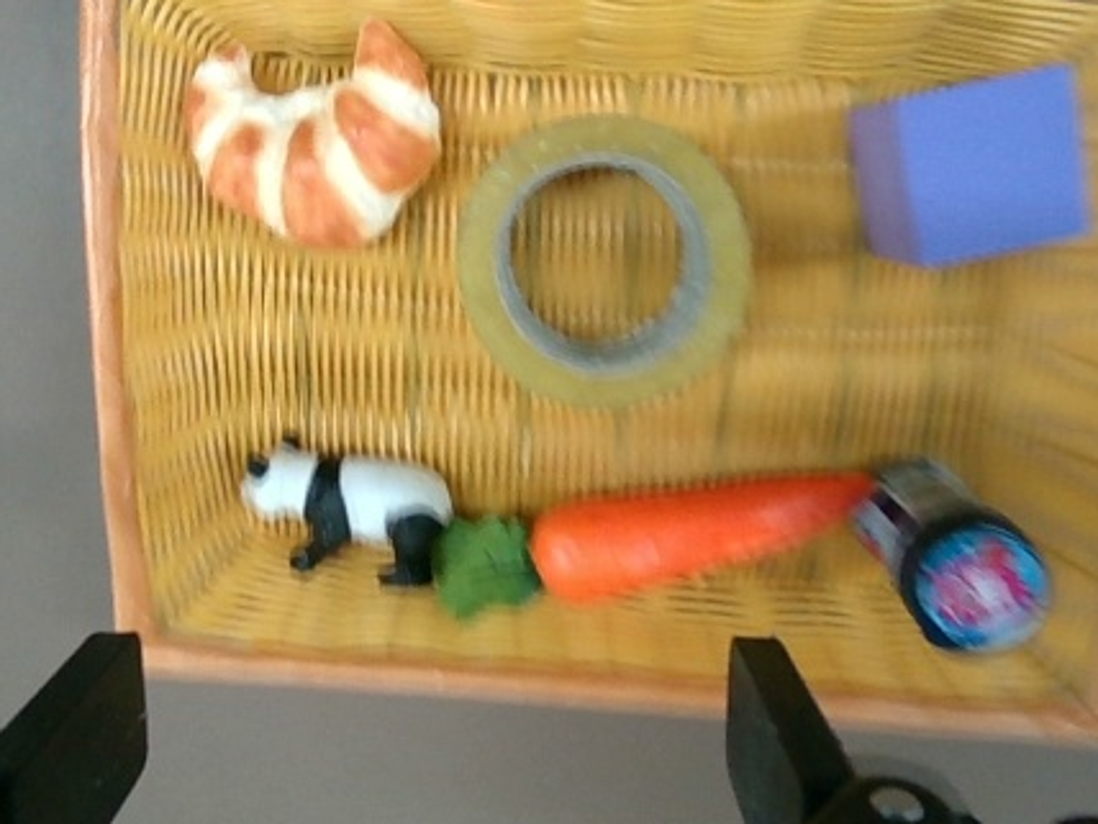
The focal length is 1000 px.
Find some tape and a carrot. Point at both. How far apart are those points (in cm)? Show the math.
Tape: at (670, 347), depth ~ 38.3 cm
Carrot: at (596, 545), depth ~ 41.1 cm
Gap in the image plane ~ 8.6 cm
Depth gap = 41.1 - 38.3 = 2.8 cm
Distance = sqrt(gap in the image plane**2 + depth gap**2) = sqrt(8.6**2 + 2.8**2) = 9.0 cm
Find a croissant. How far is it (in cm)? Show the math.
Position in the image: (316, 160)
Edges: (198, 163), (438, 118)
Size in pixels = sqrt((438 - 198)**2 + (163 - 118)**2) = 244 px
Real size ~ 9.6 cm
Depth = focal length * real size / size in pixels = 1000 * 9.6 / 244 = 39.3 cm
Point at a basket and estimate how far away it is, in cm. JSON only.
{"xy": [1030, 370], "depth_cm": 39.9}
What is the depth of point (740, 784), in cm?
14.3
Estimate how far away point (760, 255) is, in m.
0.419
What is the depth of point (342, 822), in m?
0.473
